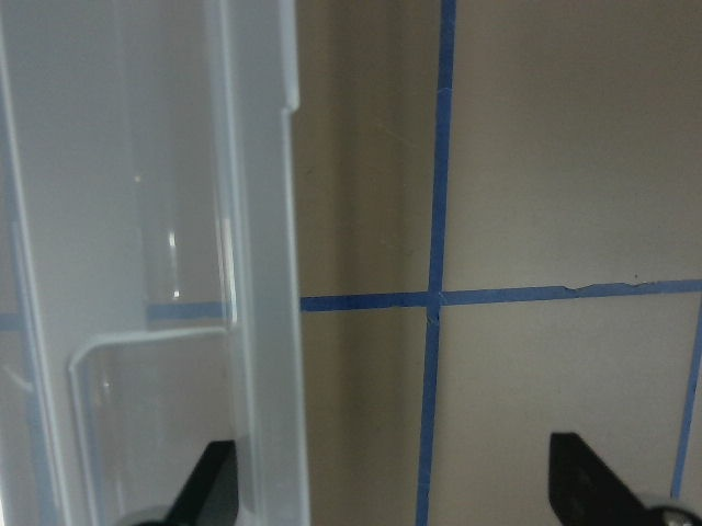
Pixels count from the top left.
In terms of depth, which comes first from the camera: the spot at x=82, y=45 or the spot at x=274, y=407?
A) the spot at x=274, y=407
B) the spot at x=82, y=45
B) the spot at x=82, y=45
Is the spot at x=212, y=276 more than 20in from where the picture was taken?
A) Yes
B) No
B) No
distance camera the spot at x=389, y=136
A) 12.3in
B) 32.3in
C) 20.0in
A) 12.3in
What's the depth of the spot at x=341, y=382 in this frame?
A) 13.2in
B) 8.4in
A) 13.2in
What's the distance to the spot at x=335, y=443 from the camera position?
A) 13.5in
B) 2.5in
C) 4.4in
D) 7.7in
A) 13.5in
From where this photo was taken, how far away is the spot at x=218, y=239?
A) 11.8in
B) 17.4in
A) 11.8in
